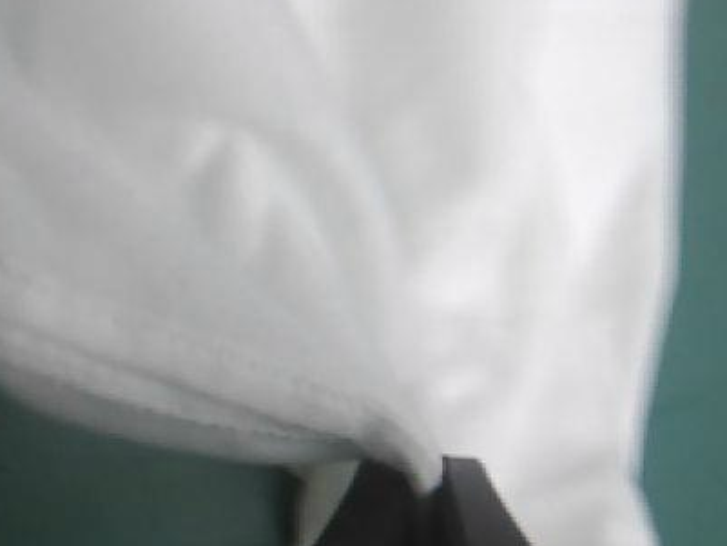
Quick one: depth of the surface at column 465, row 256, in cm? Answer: 17.8cm.
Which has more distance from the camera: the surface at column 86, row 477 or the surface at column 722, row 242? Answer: The surface at column 722, row 242.
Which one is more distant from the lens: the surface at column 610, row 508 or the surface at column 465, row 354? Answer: The surface at column 610, row 508.
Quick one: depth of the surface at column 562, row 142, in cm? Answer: 18.2cm.
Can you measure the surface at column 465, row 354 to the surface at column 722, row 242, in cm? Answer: 7.7cm.
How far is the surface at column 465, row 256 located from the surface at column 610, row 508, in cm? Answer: 8.1cm.
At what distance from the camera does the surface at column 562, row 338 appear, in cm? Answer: 19.3cm.
